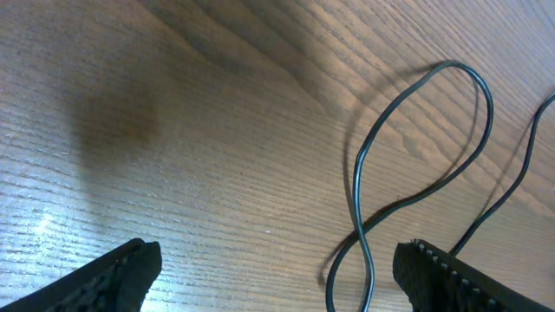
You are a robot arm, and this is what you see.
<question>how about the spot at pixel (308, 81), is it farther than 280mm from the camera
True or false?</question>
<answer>False.</answer>
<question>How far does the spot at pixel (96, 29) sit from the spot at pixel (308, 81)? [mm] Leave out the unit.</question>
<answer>114</answer>
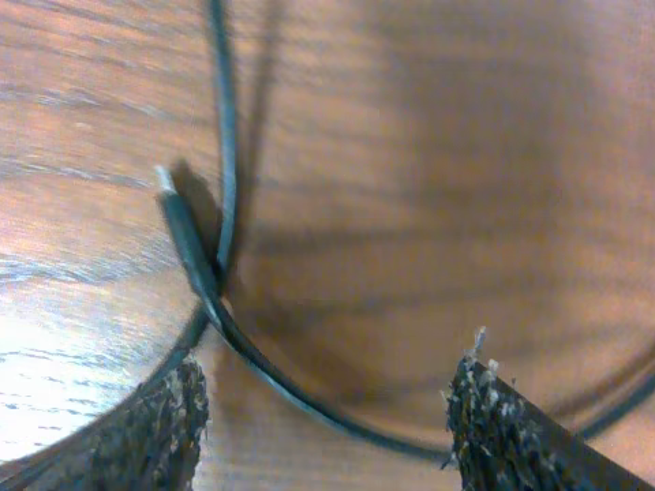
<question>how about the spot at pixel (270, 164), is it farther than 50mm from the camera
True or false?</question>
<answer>True.</answer>
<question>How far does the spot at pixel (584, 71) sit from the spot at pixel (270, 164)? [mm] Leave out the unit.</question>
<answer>108</answer>
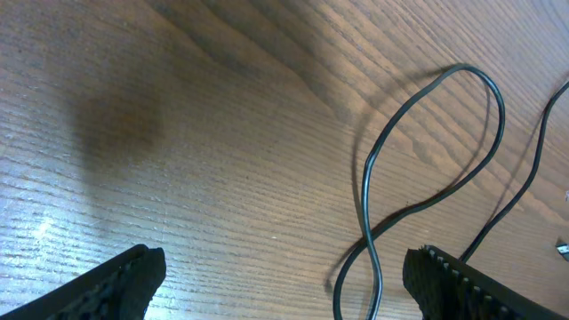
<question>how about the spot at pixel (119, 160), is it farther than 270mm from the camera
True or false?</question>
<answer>False.</answer>
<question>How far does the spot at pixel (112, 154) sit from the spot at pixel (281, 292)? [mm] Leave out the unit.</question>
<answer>128</answer>
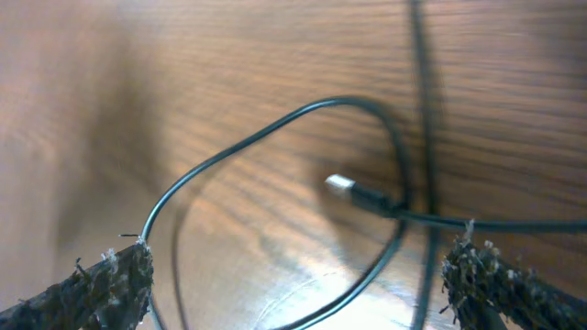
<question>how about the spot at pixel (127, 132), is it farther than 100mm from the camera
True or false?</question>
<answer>True.</answer>
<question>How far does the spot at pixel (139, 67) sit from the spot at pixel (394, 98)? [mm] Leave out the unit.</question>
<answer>224</answer>
